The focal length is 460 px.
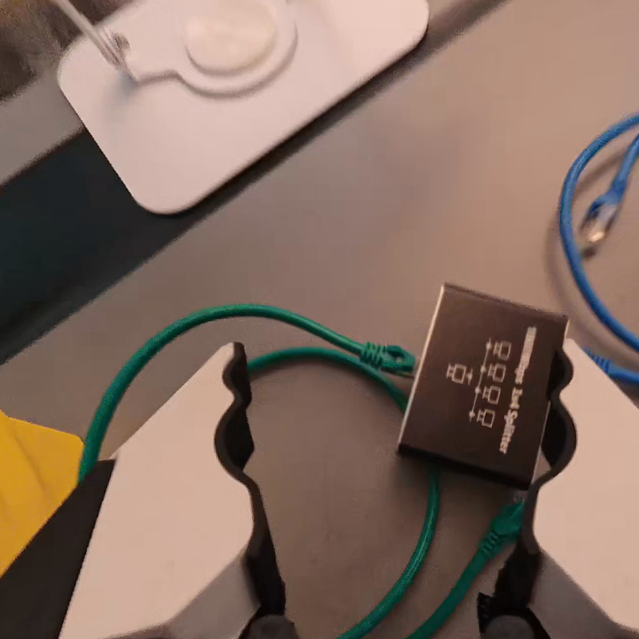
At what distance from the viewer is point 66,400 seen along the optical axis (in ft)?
0.968

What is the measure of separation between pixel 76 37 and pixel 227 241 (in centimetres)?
163.1

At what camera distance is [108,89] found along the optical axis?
367 millimetres

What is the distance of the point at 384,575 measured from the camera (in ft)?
0.684

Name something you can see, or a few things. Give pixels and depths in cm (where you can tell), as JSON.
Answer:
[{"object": "black switch", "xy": [485, 394], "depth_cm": 19.5}, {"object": "green cord", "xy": [256, 311]}]

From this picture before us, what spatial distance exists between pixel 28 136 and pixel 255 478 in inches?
11.52

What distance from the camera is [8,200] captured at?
362mm

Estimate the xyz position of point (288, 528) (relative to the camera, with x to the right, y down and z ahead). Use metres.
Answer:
(-0.014, 0.109, 0.230)

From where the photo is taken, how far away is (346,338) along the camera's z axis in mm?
240

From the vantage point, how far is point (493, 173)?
26.7cm

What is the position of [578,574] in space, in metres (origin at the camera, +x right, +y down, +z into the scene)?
(0.037, 0.037, 0.056)

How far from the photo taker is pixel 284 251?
289 millimetres

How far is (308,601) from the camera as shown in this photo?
0.215 metres
